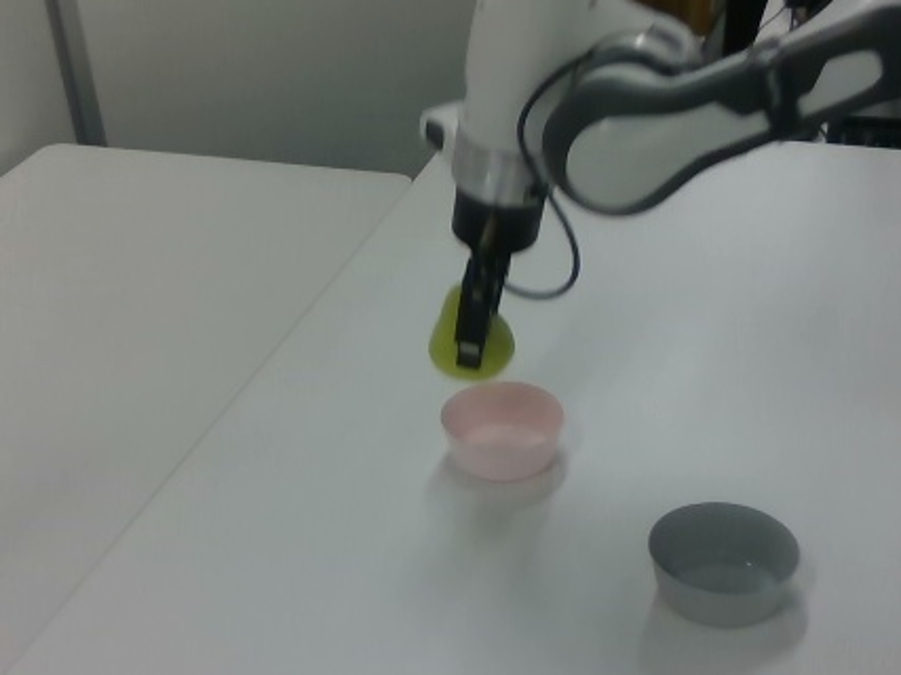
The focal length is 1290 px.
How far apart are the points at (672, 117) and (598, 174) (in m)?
0.061
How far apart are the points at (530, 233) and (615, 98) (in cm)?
20.6
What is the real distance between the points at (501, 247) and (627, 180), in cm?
19.0
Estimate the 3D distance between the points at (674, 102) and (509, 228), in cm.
21.8
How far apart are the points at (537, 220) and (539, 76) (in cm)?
14.1
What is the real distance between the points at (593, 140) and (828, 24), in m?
0.162
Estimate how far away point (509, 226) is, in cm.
104.2
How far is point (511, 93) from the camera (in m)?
0.953
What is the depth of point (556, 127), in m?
0.890
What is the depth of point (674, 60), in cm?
91.2
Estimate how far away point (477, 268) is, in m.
1.073
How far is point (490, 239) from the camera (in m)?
1.050
